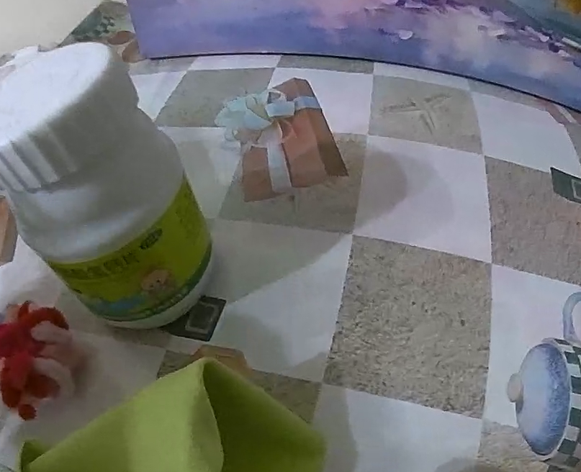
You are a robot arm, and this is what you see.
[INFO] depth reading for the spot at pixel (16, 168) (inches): 3.8
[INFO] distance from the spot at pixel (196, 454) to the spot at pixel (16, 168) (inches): 3.5
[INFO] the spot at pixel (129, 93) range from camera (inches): 4.5
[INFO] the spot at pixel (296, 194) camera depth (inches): 8.2
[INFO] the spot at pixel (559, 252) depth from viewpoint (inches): 7.1
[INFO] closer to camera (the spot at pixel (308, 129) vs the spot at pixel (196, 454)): spot at pixel (196, 454)
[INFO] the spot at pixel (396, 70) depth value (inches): 10.7
